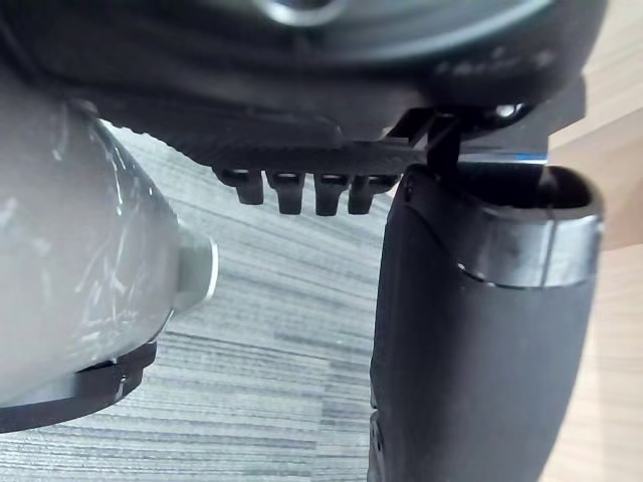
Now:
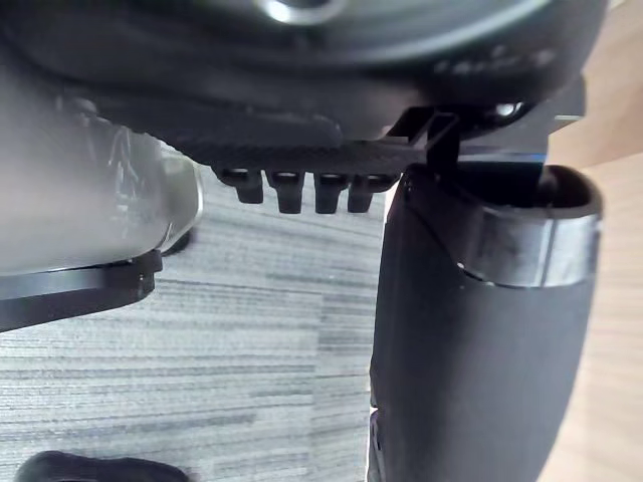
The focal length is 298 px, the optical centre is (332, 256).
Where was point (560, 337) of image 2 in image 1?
on the gripper
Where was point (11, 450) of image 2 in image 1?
out of view
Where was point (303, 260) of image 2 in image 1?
[313, 322]
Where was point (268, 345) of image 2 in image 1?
[269, 414]
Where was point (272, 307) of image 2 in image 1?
[277, 371]
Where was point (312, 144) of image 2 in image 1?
on the gripper
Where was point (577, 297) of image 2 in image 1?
on the gripper
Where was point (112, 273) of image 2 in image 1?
moved
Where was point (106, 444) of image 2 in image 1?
out of view
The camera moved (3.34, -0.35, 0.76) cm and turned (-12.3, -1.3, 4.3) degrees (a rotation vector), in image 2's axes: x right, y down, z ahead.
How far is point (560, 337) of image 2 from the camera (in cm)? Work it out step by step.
Match in image 1: it moves with the camera, so can't triangulate
Depth: about 4.5 cm
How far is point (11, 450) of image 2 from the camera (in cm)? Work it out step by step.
Match in image 1: out of view, so can't triangulate
Depth: about 33.5 cm
